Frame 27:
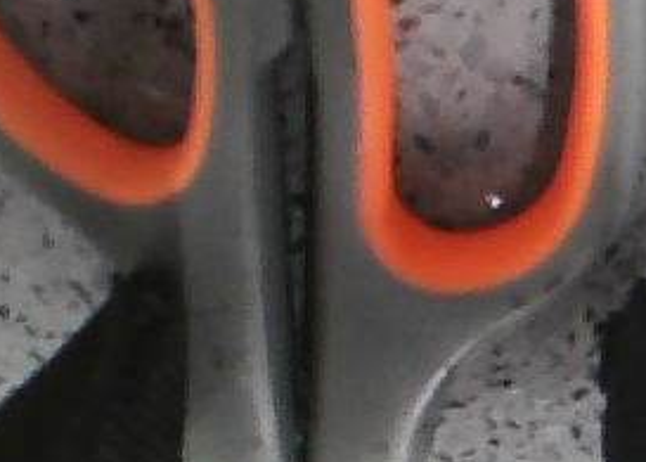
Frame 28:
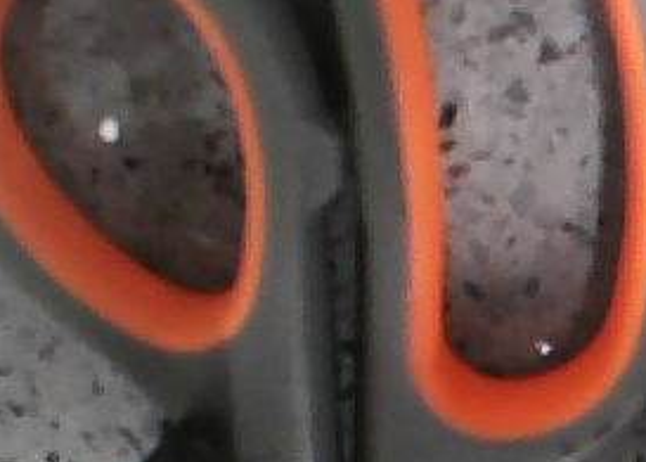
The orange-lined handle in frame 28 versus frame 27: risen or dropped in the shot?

dropped

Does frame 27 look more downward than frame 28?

yes

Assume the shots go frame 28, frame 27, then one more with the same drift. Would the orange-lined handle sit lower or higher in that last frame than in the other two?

higher

